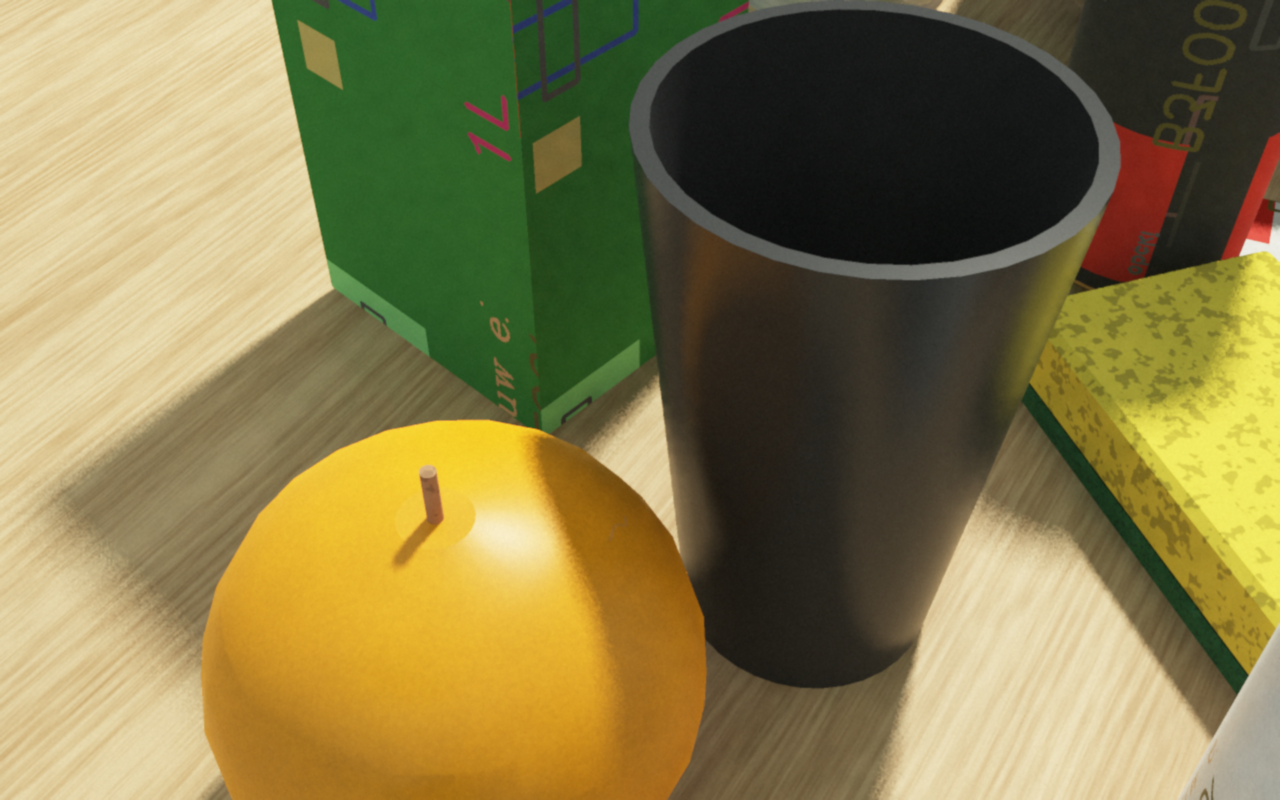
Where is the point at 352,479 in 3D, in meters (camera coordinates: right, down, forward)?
(-0.044, 0.012, 0.205)

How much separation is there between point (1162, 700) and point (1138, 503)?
4.1cm

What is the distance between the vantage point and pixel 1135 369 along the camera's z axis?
29.0 cm

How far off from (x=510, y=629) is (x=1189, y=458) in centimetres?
15.5

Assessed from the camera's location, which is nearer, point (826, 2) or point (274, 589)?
point (274, 589)

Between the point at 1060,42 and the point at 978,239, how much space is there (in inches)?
8.90

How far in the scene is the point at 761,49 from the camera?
22.5cm

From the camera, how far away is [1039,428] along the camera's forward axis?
313 mm

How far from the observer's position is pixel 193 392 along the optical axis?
12.63 inches

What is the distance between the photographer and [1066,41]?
0.432m

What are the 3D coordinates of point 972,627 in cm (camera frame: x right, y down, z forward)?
(6.7, 4.6, 27.4)

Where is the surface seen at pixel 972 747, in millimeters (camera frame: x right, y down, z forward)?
(63, 65, 255)

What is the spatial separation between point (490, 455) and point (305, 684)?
0.144 feet

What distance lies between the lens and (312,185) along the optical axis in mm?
323

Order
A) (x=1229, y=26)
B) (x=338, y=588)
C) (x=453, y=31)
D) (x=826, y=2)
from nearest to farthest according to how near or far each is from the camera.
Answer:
(x=338, y=588) < (x=826, y=2) < (x=453, y=31) < (x=1229, y=26)

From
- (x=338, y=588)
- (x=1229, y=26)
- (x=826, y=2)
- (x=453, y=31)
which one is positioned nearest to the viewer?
(x=338, y=588)

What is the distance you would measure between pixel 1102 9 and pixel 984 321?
0.151 metres

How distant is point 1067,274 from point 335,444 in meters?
0.178

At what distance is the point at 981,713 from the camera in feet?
0.853

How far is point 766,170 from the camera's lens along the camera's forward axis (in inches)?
9.47

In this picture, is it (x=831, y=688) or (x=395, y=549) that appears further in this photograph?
(x=831, y=688)

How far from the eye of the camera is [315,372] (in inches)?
12.82
